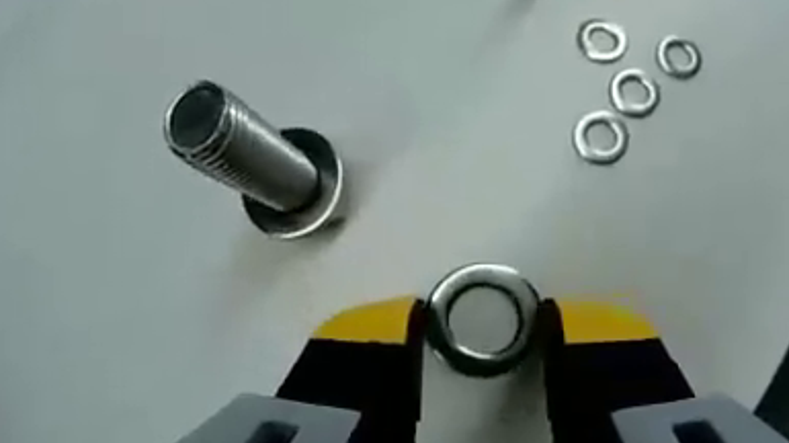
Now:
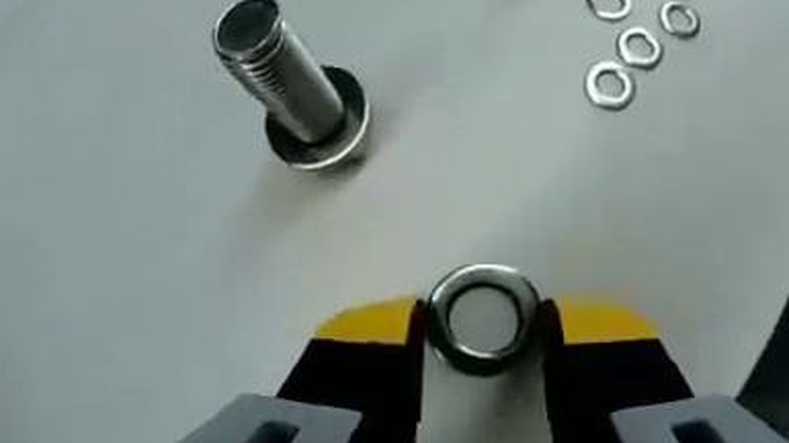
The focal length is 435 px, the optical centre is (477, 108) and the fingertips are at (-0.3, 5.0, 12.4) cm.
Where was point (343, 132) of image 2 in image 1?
[319, 197]
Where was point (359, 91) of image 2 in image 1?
[331, 153]
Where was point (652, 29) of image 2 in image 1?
[648, 70]
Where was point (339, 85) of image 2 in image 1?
[308, 149]
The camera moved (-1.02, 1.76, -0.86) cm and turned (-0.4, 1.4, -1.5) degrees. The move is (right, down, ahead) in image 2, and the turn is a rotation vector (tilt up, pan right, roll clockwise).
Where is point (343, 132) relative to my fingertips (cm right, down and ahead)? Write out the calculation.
Match in image 1: (319, 197)
Lens distortion: too large to triangulate
Depth ≈ 13.1 cm
Right of the camera ≈ -4.2 cm
Down from the camera ≈ 0.7 cm
Offset = (right, down, depth) - fingertips = (-4.2, 0.7, 13.1) - (-0.3, 5.0, 12.4) = (-3.9, -4.3, 0.7) cm
Is that point where the fingertips would close? no
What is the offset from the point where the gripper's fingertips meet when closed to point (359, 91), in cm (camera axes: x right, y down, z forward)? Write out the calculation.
Match in image 1: (331, 153)
Lens distortion: small
With the camera's turn undone = (331, 153) rotated by (0.4, -1.4, 1.5) degrees = (318, 146)
Disparity in y = 146 - 91 = 55 px
Pixels from centre = 146 - 108 = 38 px
Depth = (focal length · move down - pixels from centre · move ahead) / disparity = (435 · 1.76 - 38 · (-0.86)) / 55 = (765.6 - (-32.68)) / 55 = 798.28 / 55 = 14.5 cm
Right of the camera = (x - centre x) · depth / focal length = (359 - 477) · 14.5 / 435 = -3.9 cm
Down from the camera = (y - centre y) · depth / focal length = (91 - 108) · 14.5 / 435 = -0.6 cm
Offset = (right, down, depth) - fingertips = (-3.9, -0.6, 14.5) - (-0.3, 5.0, 12.4) = (-3.6, -5.6, 2.1) cm
Is that point where the fingertips would close? no
